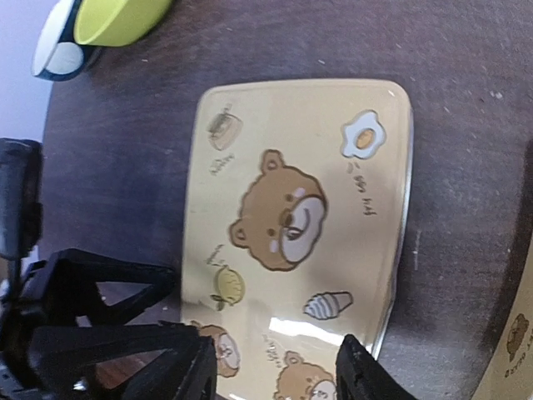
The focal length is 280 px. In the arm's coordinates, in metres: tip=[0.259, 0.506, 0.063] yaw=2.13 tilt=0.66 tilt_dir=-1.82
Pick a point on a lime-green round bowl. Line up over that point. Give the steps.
Lime-green round bowl: pixel (136, 20)
Spot straight below the gripper: (312, 315)
Error right in the image ~ -0.122 m
Error up in the image ~ 0.195 m
Image right, in the arm's axes = (cos(yaw), sin(yaw)) = (cos(2.13), sin(2.13)) = (-0.531, 0.848)
Image up, in the arm's axes = (-sin(yaw), cos(yaw)) = (-0.848, -0.531)
Move = error right * image right + error up * image up = -0.122 * (-0.531, 0.848) + 0.195 * (-0.848, -0.531) = (-0.101, -0.207) m
New position = tip + move = (0.259, 0.506) + (-0.101, -0.207) = (0.158, 0.299) m
Length of the move = sqrt((-0.101)**2 + (-0.207)**2) = 0.230 m
Lined up before the move (within 0.02 m)? 0.230 >= 0.02, so no
